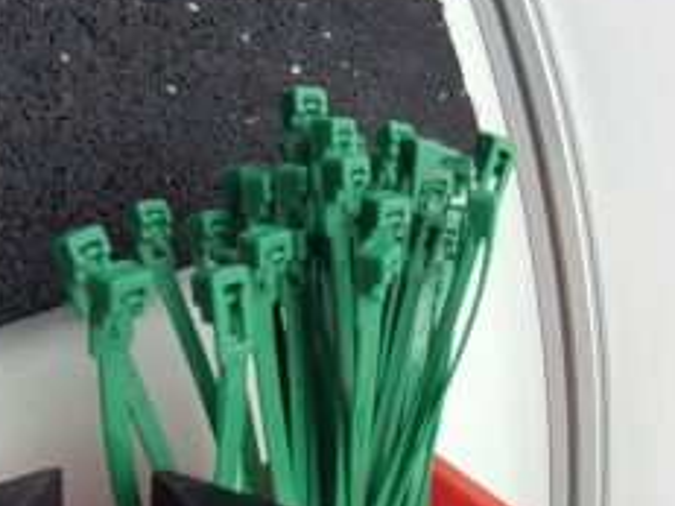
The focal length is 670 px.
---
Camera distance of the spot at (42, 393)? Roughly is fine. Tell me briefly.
Roughly 159 mm.
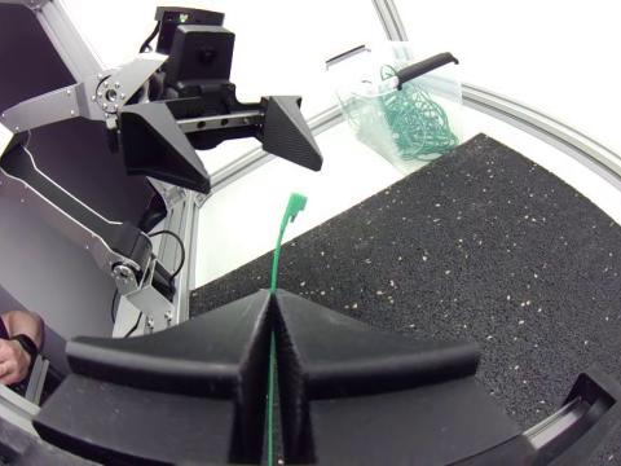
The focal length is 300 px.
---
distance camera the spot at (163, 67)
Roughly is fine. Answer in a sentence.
The depth is 220 mm.
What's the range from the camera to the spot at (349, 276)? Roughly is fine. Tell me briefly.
Close to 368 mm.
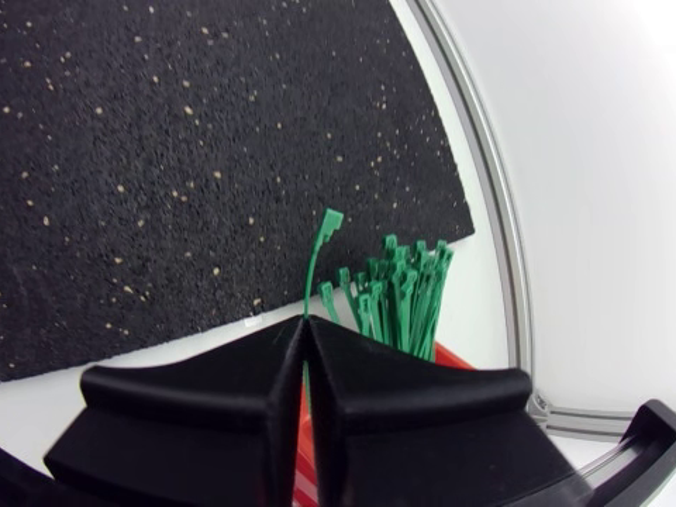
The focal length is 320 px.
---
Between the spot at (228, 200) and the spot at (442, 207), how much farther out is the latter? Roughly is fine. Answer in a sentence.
I'd say 146 mm.
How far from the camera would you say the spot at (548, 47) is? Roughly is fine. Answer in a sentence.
That's 331 mm.
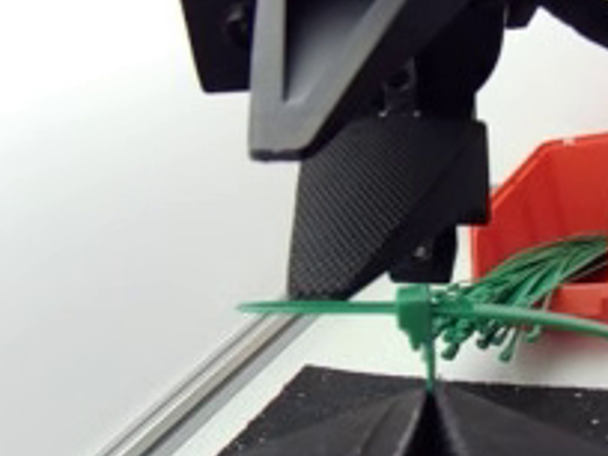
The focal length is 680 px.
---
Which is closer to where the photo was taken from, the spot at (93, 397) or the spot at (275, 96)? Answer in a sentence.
The spot at (275, 96) is closer.
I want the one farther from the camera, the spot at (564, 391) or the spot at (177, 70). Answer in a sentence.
It would be the spot at (177, 70).
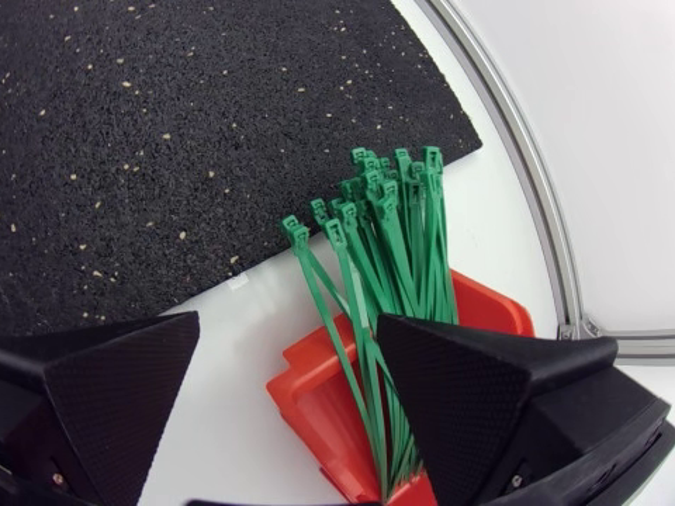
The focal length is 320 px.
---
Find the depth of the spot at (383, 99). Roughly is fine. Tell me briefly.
Close to 277 mm.
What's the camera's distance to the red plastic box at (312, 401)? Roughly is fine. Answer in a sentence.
Its depth is about 230 mm.
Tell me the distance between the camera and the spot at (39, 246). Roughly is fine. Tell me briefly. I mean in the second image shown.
999 mm from the camera.
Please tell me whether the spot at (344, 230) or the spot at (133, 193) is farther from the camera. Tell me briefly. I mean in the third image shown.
the spot at (344, 230)
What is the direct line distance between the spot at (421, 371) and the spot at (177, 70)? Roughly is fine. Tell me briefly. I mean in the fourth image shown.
Estimated: 440 mm.
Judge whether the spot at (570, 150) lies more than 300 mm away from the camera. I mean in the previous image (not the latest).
Yes
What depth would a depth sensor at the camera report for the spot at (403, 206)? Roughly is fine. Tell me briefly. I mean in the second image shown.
413 mm, roughly.
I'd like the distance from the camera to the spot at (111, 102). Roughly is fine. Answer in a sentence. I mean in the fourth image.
Its depth is about 712 mm.
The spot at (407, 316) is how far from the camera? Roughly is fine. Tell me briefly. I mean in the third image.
207 mm from the camera.
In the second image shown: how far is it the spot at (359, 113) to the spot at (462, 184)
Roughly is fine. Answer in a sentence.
They're about 225 mm apart.
